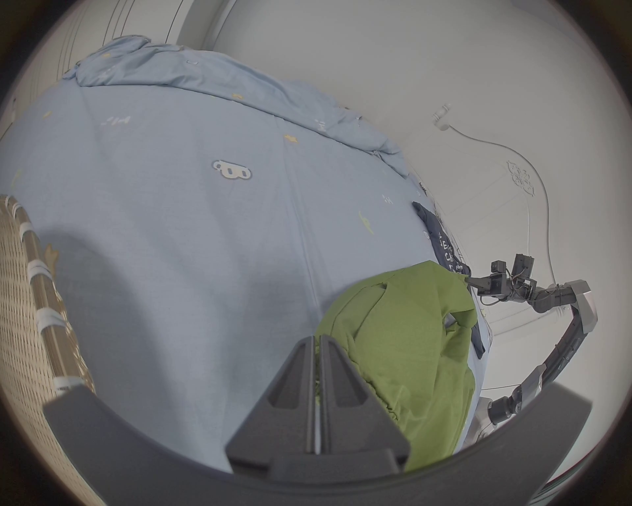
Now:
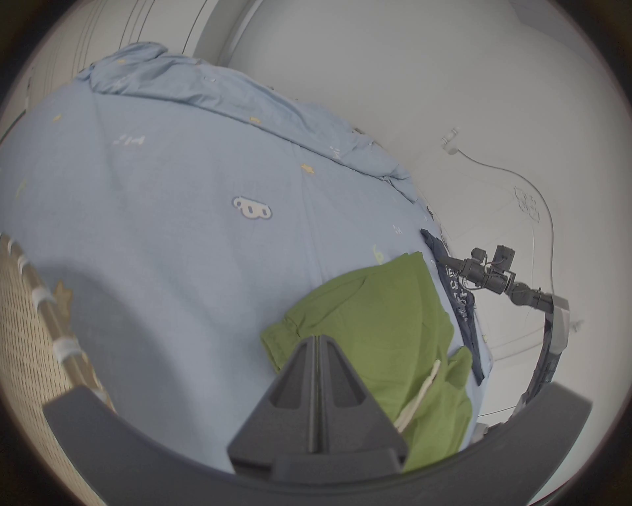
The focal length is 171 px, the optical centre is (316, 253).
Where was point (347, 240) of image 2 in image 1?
[332, 203]
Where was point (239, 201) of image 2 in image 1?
[219, 163]
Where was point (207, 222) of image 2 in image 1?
[187, 182]
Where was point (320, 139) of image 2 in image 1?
[304, 112]
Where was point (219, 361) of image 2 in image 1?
[193, 311]
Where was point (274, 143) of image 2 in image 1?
[256, 116]
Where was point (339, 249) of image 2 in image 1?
[323, 210]
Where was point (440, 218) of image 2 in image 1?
[433, 194]
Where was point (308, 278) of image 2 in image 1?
[289, 233]
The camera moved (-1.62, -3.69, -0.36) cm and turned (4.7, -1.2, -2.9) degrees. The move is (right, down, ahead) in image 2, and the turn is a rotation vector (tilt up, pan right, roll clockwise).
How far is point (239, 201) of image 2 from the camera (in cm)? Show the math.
In image 1: (219, 163)
Lens distortion: too large to triangulate
Depth by eye ≈ 19.8 cm
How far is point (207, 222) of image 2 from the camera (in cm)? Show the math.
In image 1: (187, 182)
Lens distortion: too large to triangulate
Depth by eye ≈ 16.0 cm
